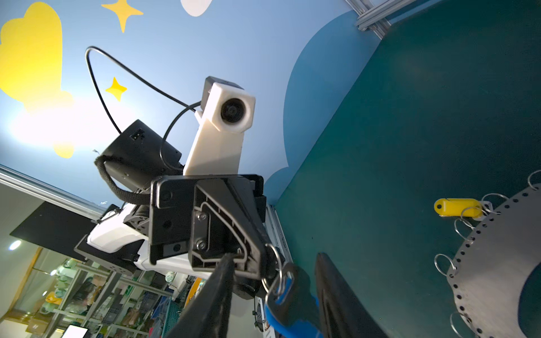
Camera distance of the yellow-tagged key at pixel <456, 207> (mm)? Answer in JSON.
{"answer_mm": 245}
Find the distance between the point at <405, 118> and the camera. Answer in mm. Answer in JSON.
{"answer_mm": 396}
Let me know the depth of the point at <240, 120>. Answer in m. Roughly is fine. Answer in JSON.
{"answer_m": 0.15}
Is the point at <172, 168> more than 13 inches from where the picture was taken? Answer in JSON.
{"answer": false}
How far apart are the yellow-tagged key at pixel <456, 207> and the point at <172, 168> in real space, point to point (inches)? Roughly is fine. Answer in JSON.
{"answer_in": 14}
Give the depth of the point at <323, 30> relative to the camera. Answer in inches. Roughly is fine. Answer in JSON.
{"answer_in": 25}
